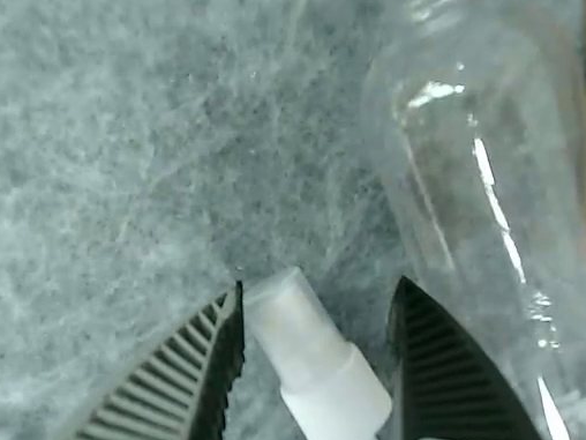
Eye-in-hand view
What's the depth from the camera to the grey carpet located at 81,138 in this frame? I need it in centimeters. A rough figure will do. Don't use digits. twelve centimetres
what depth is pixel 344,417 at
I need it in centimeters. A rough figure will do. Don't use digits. eleven centimetres
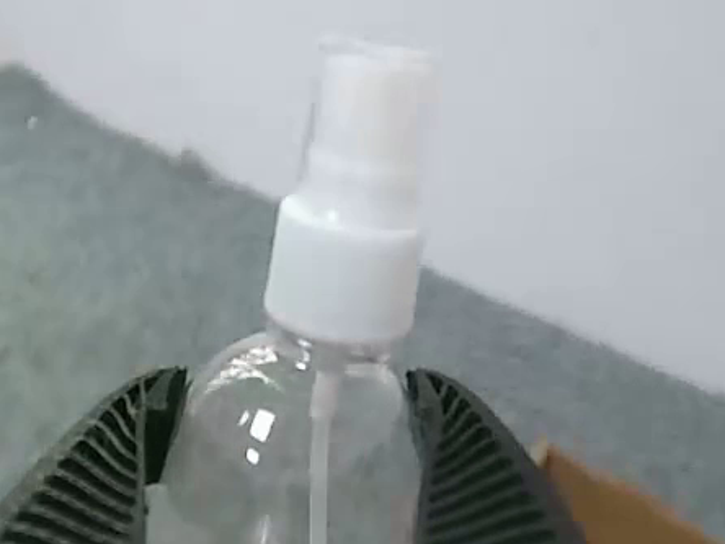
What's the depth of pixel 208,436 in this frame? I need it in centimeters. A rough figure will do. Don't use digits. twelve centimetres
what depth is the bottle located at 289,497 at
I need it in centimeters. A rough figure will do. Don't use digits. twelve centimetres
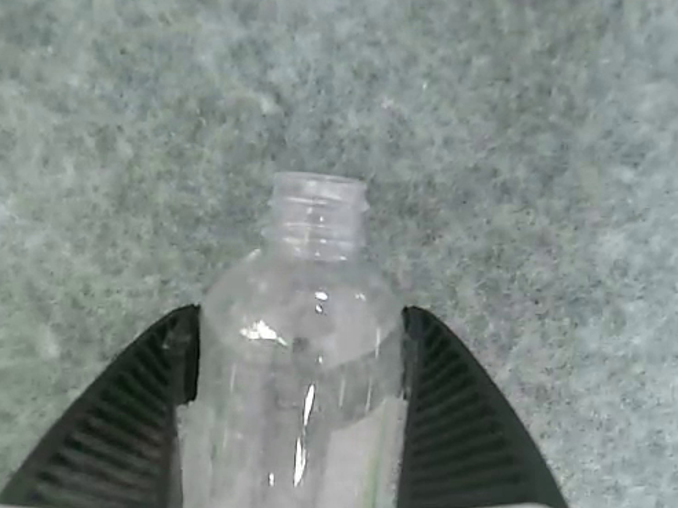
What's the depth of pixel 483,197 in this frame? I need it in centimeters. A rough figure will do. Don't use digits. fourteen centimetres
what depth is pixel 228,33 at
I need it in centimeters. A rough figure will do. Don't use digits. twelve centimetres
